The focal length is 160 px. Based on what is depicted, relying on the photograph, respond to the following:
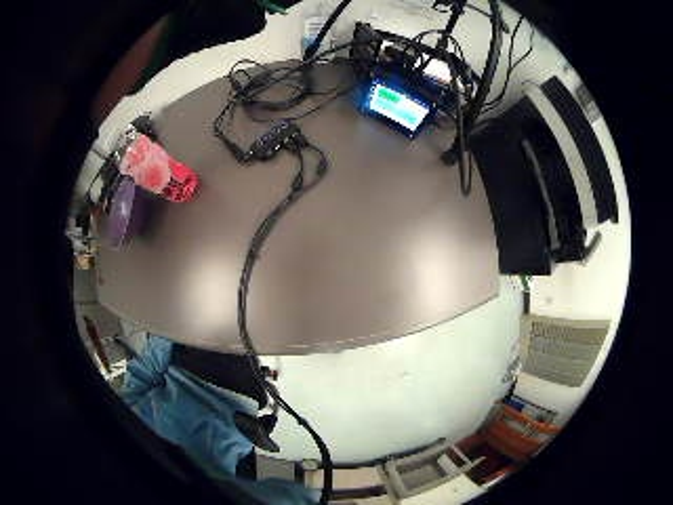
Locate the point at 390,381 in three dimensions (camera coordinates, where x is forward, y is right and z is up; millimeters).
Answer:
(871, 349, -998)

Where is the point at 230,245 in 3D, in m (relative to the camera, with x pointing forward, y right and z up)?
(0.213, -0.171, -0.003)

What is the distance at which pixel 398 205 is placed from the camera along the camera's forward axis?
9.38 inches

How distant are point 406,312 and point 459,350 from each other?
133.1cm

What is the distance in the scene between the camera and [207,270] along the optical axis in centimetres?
20.4

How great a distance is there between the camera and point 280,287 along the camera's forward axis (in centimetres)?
21.1

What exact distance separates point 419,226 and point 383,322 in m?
0.158

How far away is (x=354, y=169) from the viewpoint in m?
0.242

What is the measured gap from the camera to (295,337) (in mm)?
203

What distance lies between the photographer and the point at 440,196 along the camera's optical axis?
0.246 meters

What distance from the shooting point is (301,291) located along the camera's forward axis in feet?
0.696

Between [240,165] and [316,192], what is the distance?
153 millimetres

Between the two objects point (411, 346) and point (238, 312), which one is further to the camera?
point (411, 346)

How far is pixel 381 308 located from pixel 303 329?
115 millimetres

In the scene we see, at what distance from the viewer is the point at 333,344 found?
205mm

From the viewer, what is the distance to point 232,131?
236mm

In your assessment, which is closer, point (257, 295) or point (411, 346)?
point (257, 295)

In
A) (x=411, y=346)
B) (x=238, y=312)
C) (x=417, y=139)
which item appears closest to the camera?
(x=238, y=312)

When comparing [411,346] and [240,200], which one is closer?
[240,200]

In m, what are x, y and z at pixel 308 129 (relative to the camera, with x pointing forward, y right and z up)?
(0.249, -0.062, 0.210)

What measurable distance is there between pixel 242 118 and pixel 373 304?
17.07 inches

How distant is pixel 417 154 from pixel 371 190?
12.9 cm

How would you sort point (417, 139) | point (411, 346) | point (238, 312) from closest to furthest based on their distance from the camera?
point (238, 312) → point (417, 139) → point (411, 346)
